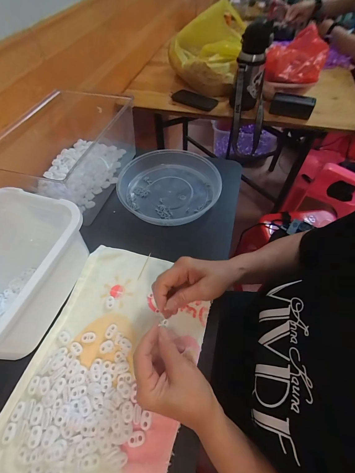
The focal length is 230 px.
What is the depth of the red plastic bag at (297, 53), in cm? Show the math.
Endpoints: (266, 53), (328, 53)
Actual span ≈ 20.7 cm
Apparent span = 328 - 266 = 62 px
Depth = focal length · actual span / apparent span = 230 · 20.7 / 62 = 76.8 cm
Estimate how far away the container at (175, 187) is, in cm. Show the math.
Endpoints: (115, 187), (221, 187)
Actual span ≈ 25.1 cm
Apparent span = 221 - 115 = 106 px
Depth = focal length · actual span / apparent span = 230 · 25.1 / 106 = 54.5 cm
